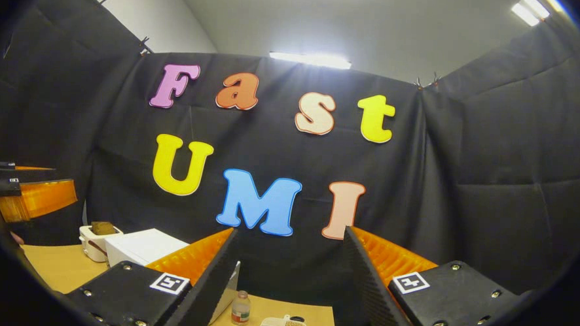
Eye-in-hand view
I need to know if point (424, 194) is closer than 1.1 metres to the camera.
Yes
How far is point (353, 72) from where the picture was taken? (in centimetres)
98.8 centimetres
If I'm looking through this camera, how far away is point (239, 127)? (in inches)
37.3 inches
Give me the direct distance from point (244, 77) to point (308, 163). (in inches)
24.2 inches
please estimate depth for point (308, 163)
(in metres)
0.898 metres
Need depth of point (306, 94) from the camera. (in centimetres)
96.6 centimetres
